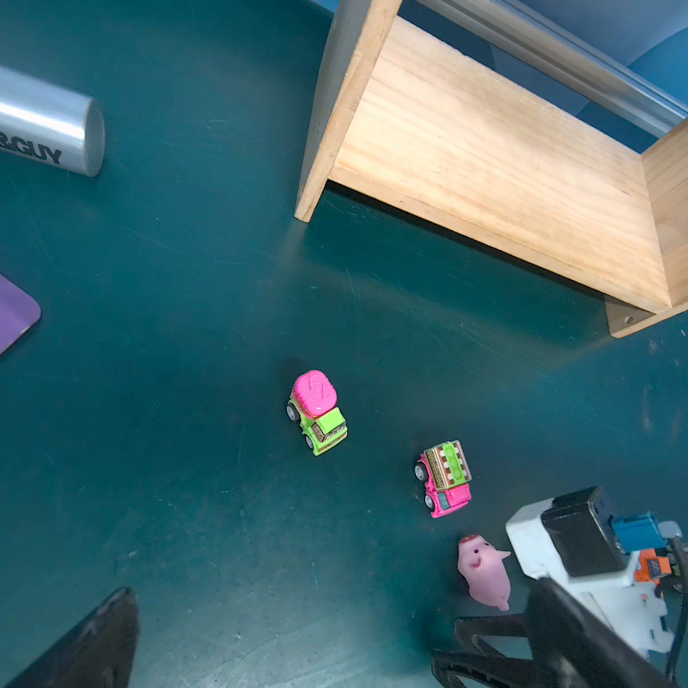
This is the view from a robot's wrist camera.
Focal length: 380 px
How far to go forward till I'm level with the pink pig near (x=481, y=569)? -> 12.9cm along the approach axis.
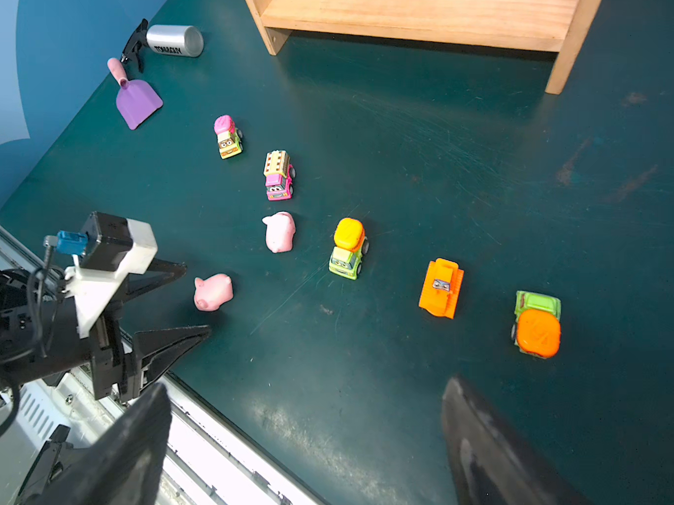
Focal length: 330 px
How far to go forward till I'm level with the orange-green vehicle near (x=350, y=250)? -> 20.7cm along the approach axis.
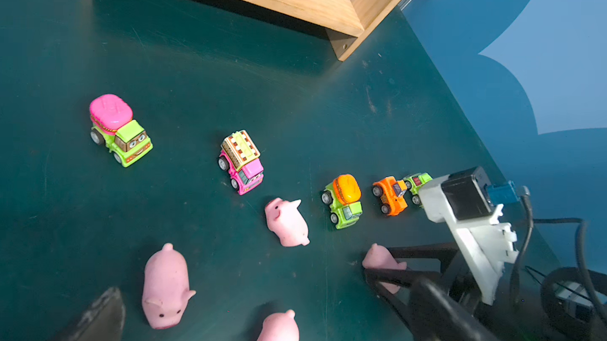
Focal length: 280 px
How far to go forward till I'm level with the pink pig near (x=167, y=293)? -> 6.4cm along the approach axis.
